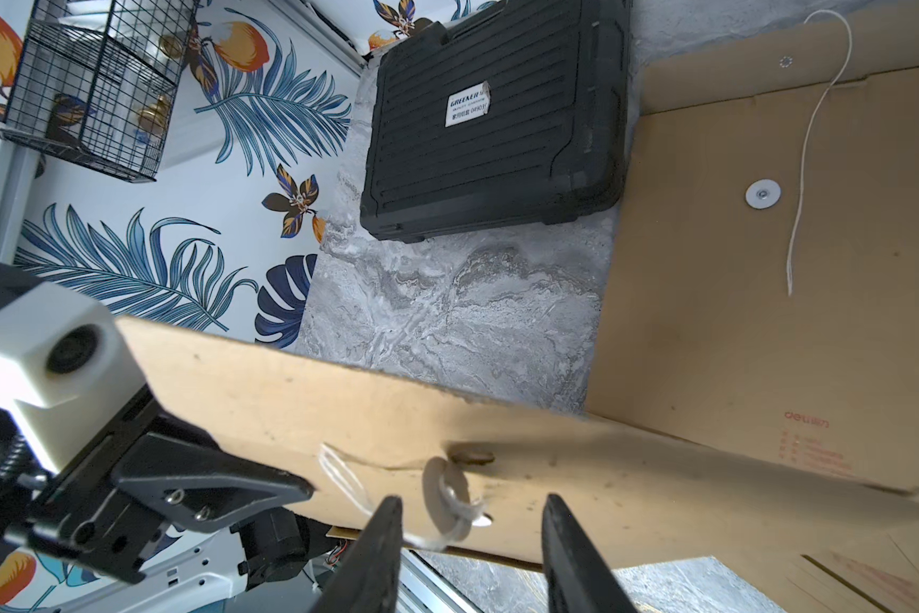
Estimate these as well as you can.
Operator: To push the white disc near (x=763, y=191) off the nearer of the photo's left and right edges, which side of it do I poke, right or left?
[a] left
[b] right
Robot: a
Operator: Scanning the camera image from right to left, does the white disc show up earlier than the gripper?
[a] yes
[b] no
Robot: a
